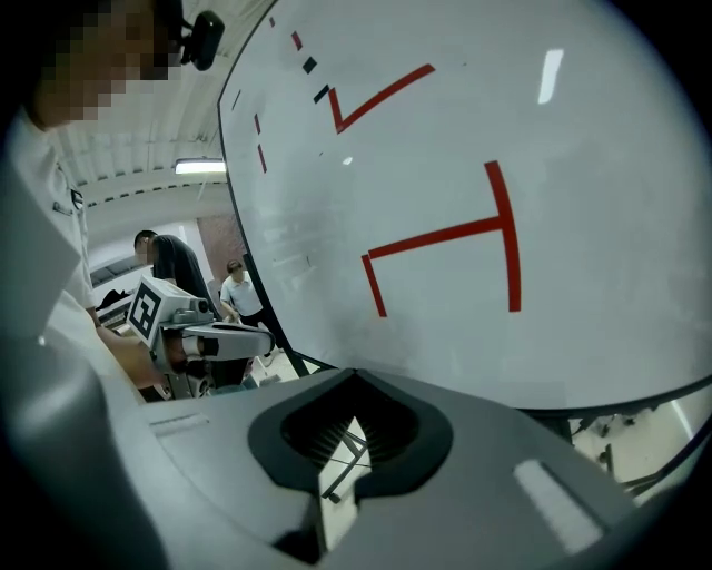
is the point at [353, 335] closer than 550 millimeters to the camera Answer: yes
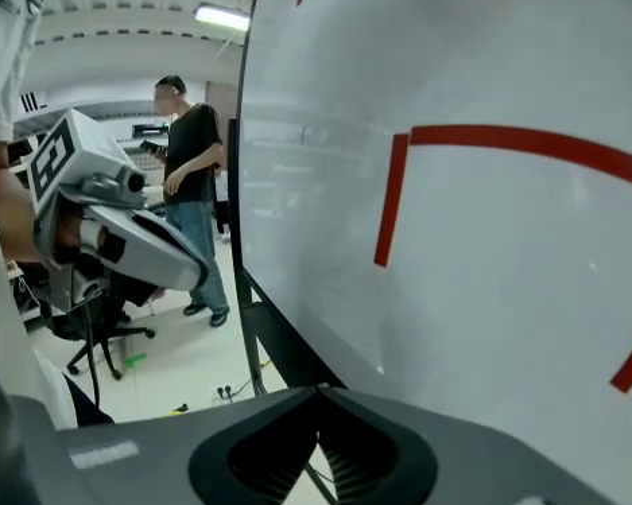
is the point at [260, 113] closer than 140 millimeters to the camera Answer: no
